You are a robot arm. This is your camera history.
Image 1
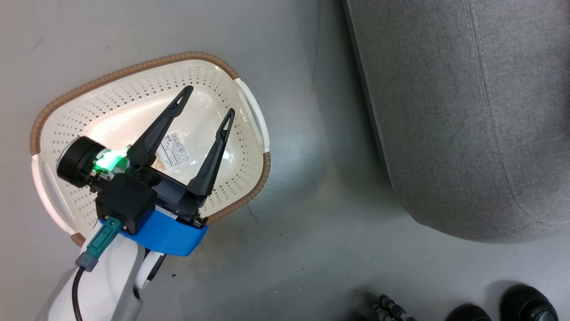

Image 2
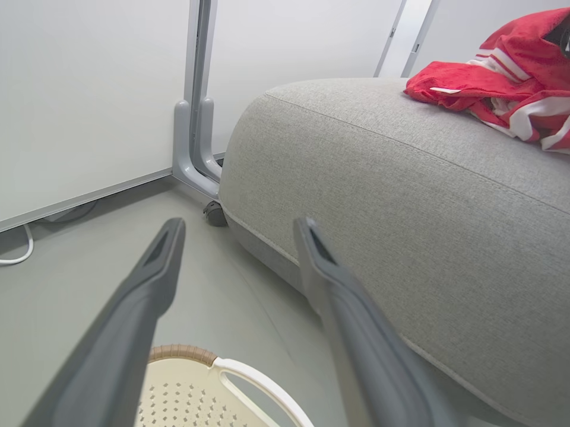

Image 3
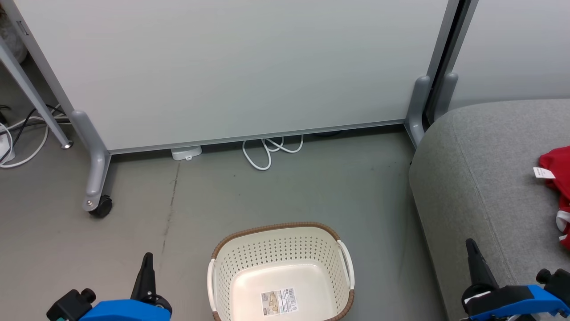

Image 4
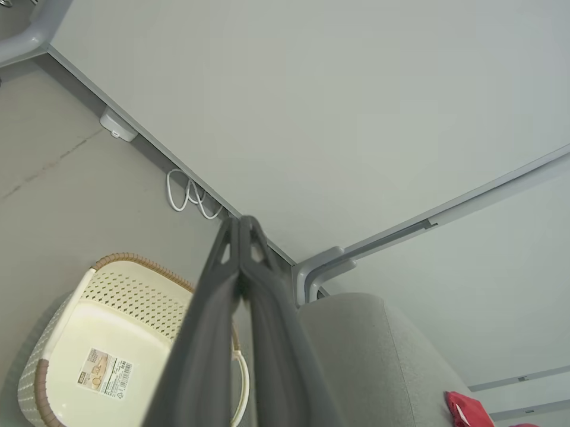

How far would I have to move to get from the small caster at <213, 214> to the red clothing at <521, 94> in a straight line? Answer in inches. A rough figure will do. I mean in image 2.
22 inches.
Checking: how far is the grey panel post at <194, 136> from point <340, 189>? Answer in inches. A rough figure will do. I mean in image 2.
19 inches.
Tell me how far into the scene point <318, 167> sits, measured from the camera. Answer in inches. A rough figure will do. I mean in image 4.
30 inches.
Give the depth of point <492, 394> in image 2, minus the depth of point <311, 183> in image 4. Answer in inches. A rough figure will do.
-18 inches.
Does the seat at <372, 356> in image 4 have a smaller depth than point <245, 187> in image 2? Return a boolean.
False
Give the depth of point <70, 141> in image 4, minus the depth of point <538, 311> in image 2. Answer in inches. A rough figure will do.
11 inches.
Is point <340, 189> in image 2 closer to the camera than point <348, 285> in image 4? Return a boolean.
True
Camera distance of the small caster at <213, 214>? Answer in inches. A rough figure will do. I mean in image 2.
26 inches.
